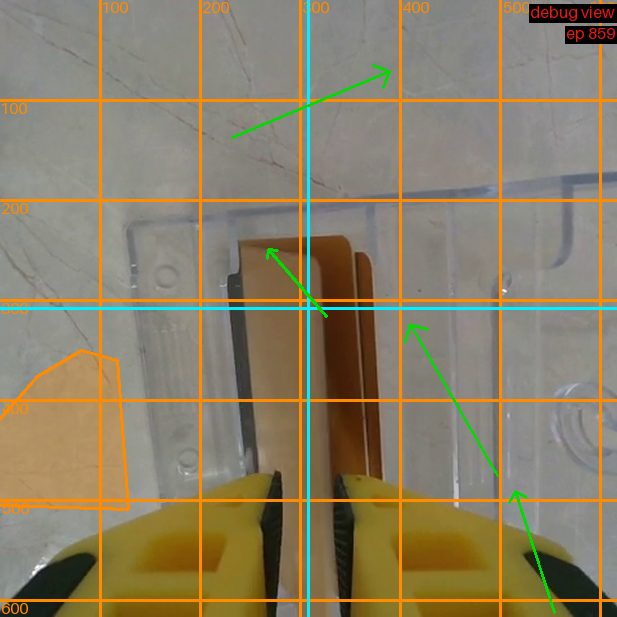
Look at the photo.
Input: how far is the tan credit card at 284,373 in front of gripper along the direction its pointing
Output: ~16 millimetres
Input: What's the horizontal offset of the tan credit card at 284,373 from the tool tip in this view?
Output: Left: 5 millimetres
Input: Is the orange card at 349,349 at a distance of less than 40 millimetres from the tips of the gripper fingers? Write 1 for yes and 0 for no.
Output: 1
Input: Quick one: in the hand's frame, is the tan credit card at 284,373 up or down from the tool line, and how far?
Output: Up: 17 millimetres
